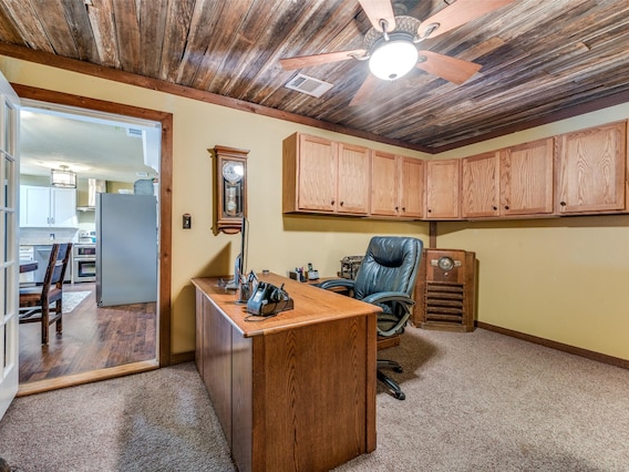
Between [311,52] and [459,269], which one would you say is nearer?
[311,52]

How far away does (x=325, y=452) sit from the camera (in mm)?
1411

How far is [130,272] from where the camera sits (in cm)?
442

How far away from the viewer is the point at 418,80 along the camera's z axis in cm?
240

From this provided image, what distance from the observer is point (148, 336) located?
122 inches

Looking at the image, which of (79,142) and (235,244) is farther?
(79,142)

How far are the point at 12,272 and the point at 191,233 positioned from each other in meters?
1.17

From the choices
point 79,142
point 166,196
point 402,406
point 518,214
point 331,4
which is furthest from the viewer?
point 79,142

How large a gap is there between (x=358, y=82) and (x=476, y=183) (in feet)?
6.63

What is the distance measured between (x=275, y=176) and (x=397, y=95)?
4.49 ft

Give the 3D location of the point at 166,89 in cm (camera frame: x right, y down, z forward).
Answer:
(-126, -125, 245)

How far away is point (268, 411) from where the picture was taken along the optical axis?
1.25 metres

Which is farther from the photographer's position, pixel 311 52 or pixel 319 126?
pixel 319 126

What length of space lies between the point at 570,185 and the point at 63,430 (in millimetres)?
4292

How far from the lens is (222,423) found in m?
1.67

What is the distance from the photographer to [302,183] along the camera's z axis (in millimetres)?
2909

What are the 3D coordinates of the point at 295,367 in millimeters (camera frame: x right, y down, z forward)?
(-91, 592, 1324)

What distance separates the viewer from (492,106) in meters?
2.92

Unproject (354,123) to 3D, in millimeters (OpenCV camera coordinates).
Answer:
(454, -1290, 3388)

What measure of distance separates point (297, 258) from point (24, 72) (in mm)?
2609

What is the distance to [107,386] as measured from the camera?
2108 mm

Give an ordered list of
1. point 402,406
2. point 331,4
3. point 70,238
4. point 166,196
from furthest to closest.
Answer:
point 70,238, point 166,196, point 402,406, point 331,4

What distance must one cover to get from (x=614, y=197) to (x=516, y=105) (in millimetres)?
1141
